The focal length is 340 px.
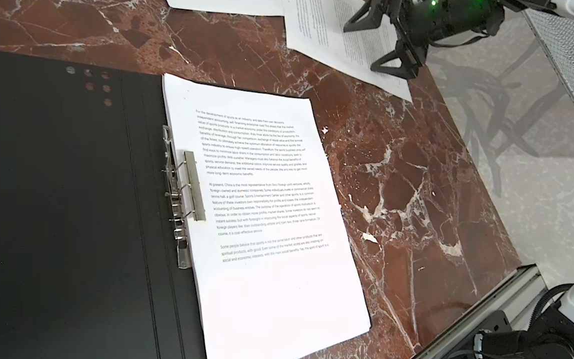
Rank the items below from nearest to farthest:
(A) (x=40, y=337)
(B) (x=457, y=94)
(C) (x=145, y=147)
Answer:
(A) (x=40, y=337)
(C) (x=145, y=147)
(B) (x=457, y=94)

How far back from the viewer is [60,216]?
26.6 centimetres

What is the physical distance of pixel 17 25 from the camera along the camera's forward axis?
309 mm

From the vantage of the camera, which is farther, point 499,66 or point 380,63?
point 499,66

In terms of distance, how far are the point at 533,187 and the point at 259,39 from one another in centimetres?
61.5

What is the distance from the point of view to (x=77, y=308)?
248 millimetres

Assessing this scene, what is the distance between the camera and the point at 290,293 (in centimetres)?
35.8

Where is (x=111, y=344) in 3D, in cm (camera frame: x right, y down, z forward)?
(-13.9, 12.2, 25.2)

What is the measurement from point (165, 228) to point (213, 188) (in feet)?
0.217

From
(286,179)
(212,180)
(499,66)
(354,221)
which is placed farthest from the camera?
(499,66)

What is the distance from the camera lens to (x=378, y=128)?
584mm

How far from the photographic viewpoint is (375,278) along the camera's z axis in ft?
1.464

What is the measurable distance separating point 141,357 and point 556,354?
461mm

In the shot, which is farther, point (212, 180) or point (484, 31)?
point (484, 31)

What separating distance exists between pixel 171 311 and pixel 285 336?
0.118 metres

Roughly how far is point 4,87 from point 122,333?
0.722 feet

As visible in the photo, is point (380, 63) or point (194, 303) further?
point (380, 63)

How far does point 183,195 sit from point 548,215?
72.4 centimetres

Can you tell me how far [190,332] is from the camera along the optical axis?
0.289 meters

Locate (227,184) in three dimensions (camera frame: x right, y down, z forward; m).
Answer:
(-0.067, 0.006, 0.368)

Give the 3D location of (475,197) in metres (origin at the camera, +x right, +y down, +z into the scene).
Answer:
(0.372, 0.036, 0.686)

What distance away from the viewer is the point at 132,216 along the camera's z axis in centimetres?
29.9

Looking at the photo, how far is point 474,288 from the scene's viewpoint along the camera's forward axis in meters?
0.566
